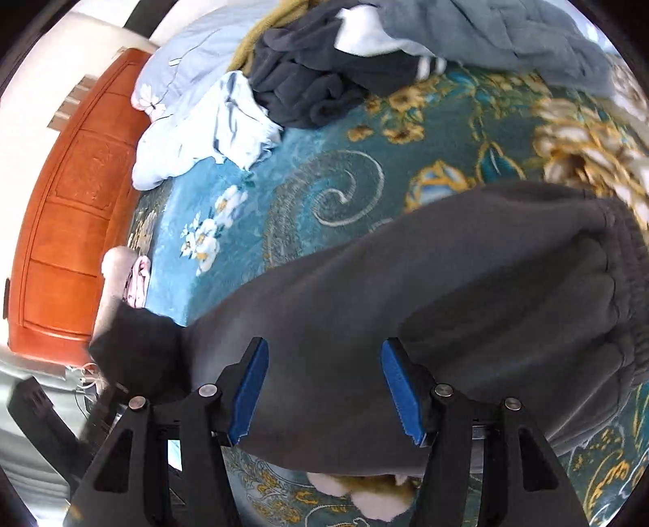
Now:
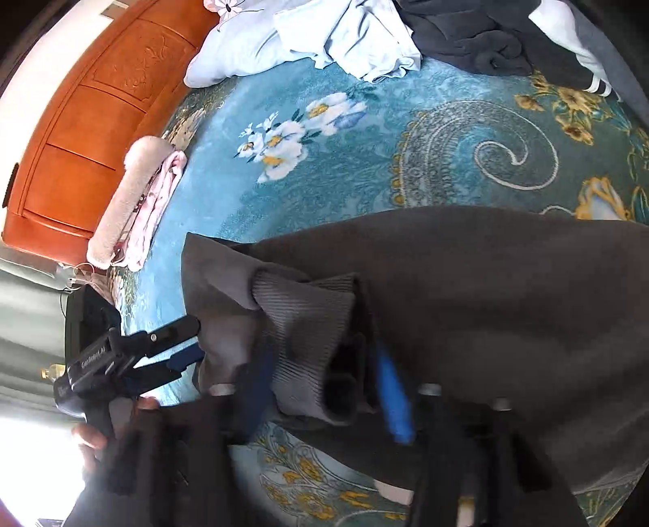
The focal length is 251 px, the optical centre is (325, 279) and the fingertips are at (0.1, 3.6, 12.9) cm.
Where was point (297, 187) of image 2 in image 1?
[217, 275]
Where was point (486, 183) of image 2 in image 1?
[322, 230]
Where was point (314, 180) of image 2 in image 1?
[225, 267]
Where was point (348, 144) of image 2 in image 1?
[240, 232]
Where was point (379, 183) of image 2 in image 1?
[258, 259]
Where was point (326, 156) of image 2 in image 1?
[229, 246]
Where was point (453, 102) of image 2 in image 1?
[300, 167]
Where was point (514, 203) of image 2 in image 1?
[343, 238]
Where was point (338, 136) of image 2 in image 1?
[234, 227]
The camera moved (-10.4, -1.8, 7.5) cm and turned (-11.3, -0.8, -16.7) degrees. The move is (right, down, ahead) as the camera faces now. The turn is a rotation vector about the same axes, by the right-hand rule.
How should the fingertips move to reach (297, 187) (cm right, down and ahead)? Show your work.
In image 1: (217, 275)
Lens distortion: too large to triangulate
Depth by eye ≈ 25.7 cm
Right of the camera ≈ -2.9 cm
Down from the camera ≈ -9.9 cm
Offset = (right, down, depth) - fingertips = (-2.9, -9.9, 25.7) - (0.1, 3.6, 12.9) = (-3.0, -13.5, 12.8) cm
Between the fingers? no
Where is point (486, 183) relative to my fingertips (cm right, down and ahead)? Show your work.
In image 1: (322, 230)
Lens distortion: too large to triangulate
Depth by eye ≈ 15.4 cm
Right of the camera ≈ 12.5 cm
Down from the camera ≈ -7.5 cm
Offset = (right, down, depth) - fingertips = (12.5, -7.5, 15.4) - (0.1, 3.6, 12.9) = (12.4, -11.1, 2.5) cm
Between the fingers? no
